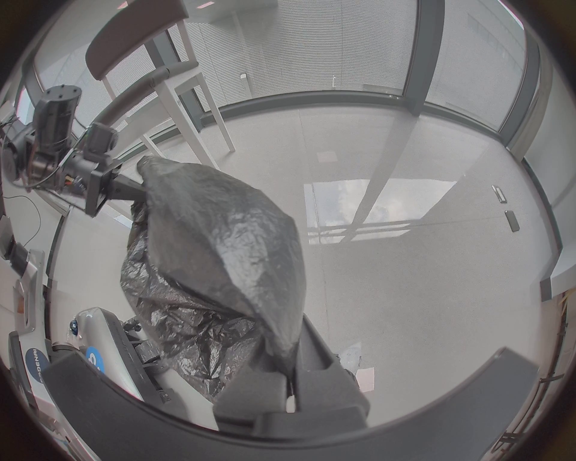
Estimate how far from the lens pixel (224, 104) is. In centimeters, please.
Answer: 81.9
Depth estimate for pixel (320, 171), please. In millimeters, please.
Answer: 552
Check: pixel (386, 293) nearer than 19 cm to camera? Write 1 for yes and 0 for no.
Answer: 0
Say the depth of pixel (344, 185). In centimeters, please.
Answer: 51.2
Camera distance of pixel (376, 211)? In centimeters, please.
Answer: 45.2
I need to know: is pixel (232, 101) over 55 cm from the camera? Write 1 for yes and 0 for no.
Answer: 1
